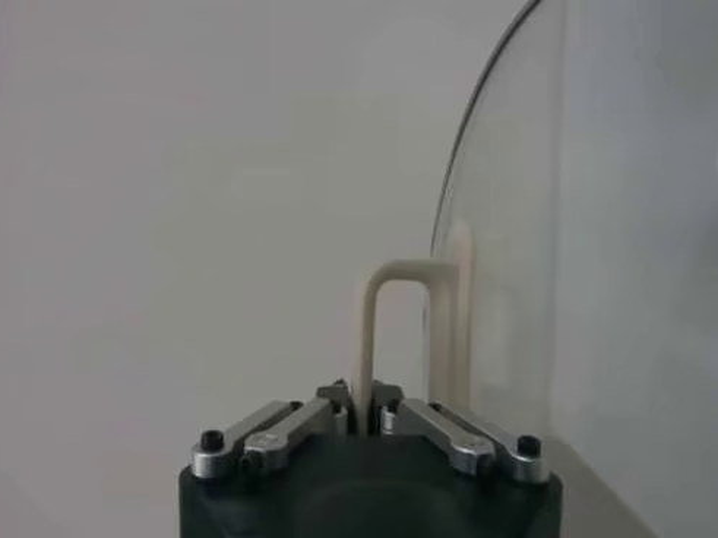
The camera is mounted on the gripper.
camera depth of pixel column 66, row 478 - 617 mm
sensor-to-pixel column 127, row 272 distance - 581 mm
distance pixel column 40, row 455 to pixel column 436, row 51 - 710 mm
